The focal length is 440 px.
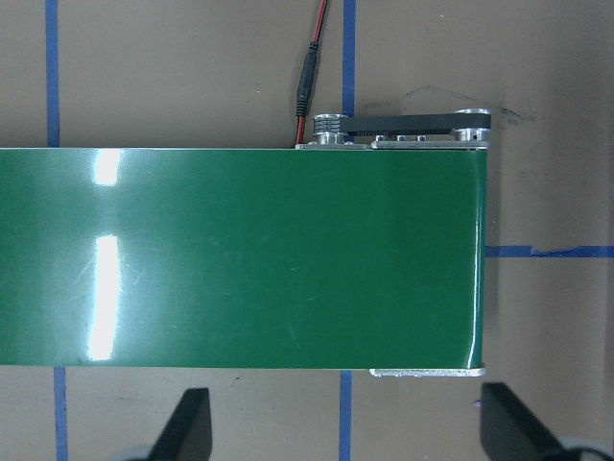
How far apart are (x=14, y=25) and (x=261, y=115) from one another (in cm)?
21.3

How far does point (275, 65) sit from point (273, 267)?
0.550 feet

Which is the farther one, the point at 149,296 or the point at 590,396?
the point at 590,396

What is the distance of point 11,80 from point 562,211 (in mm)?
468

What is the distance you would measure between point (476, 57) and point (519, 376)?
0.271 meters

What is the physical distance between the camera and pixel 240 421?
0.381m

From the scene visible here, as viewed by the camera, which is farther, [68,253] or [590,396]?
[590,396]

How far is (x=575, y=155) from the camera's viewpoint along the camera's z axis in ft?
1.202

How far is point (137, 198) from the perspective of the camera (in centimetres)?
30.4

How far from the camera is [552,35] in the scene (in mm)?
359

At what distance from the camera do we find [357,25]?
0.358 metres

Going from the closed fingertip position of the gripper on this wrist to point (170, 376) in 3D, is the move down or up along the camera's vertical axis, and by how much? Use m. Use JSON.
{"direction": "down", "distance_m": 0.066}

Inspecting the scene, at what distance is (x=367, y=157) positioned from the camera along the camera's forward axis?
0.988 feet

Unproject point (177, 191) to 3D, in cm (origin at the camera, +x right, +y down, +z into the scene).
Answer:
(-9.2, -2.5, 30.4)

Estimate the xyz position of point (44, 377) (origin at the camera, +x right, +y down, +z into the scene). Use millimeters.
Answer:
(-230, 129, 378)

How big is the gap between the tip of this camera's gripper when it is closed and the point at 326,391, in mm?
234

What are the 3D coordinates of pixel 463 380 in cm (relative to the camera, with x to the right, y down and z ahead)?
(12.9, 13.1, 37.9)

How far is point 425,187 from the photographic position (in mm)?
303

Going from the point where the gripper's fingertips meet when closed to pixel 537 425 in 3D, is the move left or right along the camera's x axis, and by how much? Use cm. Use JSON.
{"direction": "right", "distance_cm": 4.8}

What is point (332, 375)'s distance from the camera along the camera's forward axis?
0.378 meters

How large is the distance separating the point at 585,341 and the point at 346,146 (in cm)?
27.0

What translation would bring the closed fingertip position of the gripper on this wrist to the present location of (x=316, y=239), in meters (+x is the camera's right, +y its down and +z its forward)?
(-0.009, -0.052, 0.146)

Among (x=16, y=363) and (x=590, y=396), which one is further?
(x=590, y=396)

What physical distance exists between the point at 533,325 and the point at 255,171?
0.267 m

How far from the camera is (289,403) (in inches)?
14.97
